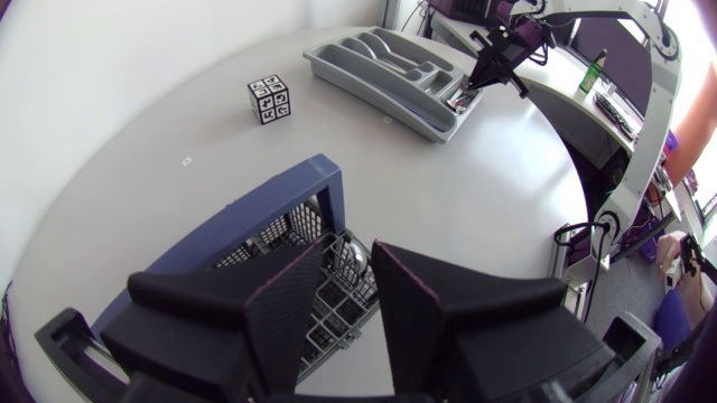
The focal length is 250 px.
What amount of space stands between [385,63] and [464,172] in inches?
13.09

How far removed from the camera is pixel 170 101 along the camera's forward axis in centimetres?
48.4

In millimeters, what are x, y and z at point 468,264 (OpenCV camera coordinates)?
(170, 116, 315)

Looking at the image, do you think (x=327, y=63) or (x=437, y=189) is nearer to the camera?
(x=437, y=189)

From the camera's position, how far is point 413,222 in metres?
0.351

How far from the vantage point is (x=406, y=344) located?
0.201 feet

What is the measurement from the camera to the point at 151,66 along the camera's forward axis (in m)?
0.428

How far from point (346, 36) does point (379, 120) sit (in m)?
0.276

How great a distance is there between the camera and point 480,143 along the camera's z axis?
460 millimetres

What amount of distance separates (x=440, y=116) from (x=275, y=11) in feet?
1.990

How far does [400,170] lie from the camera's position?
40.3 centimetres

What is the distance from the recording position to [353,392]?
0.707 feet

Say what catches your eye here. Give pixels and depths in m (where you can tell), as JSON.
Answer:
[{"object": "utensil handle", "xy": [359, 254]}, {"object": "blue handle", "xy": [323, 178], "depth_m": 0.126}]

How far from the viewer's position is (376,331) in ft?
0.855

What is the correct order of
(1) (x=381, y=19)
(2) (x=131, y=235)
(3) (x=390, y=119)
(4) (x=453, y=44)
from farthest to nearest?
(4) (x=453, y=44) > (1) (x=381, y=19) > (3) (x=390, y=119) > (2) (x=131, y=235)

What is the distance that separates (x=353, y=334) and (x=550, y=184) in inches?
20.32

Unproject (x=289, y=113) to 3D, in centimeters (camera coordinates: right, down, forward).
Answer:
(-11.0, -13.0, 46.0)

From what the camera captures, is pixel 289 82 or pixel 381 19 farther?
pixel 381 19
